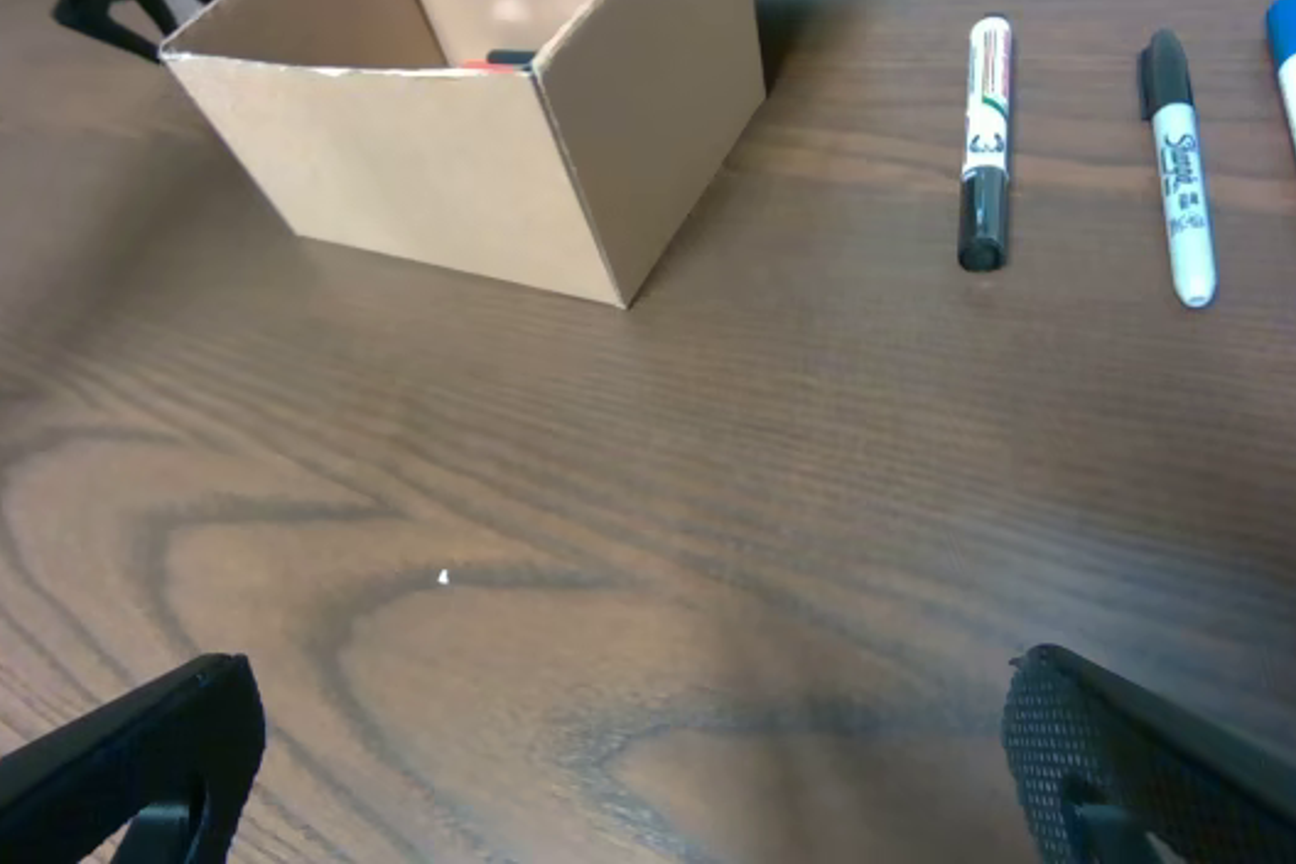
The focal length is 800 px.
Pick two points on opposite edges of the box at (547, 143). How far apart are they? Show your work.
Actual span: about 21.2 cm
Endpoints: (229, 143), (732, 143)
Span in the image = 732 - 229 = 503 px
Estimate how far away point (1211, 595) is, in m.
0.189
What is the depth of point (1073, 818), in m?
0.081
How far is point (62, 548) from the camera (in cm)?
30.4
